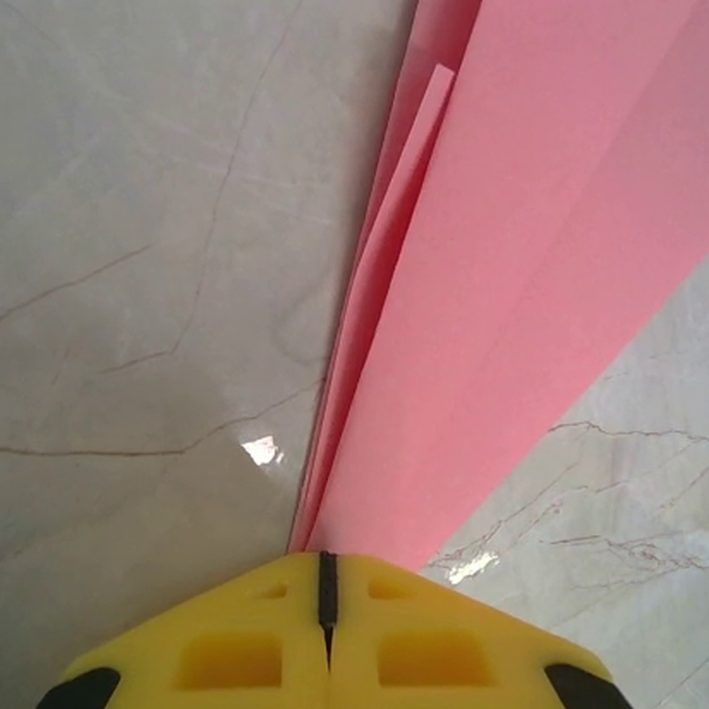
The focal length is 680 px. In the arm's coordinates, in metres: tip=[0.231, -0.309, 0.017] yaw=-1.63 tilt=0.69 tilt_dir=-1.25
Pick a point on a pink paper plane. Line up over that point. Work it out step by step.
Pink paper plane: pixel (574, 232)
Spot straight below the gripper: (315, 584)
Gap right in the picture ≈ 0.050 m
Gap up in the picture ≈ 0.047 m
Picture right, in the arm's axes = (cos(yaw), sin(yaw)) = (cos(-1.63), sin(-1.63)) = (-0.059, -0.998)
Picture up, in the arm's axes = (-sin(yaw), cos(yaw)) = (0.998, -0.059)
Move = gap right * picture right + gap up * picture up = 0.050 * (-0.059, -0.998) + 0.047 * (0.998, -0.059) = (0.044, -0.053) m
Goal = tip + move = (0.231, -0.309) + (0.044, -0.053) = (0.275, -0.362) m
Distance to move = sqrt(0.044^2 + (-0.053)^2) = 0.069 m
Lined up to begin with (within 0.02 m)? 0.069 >= 0.02, so no
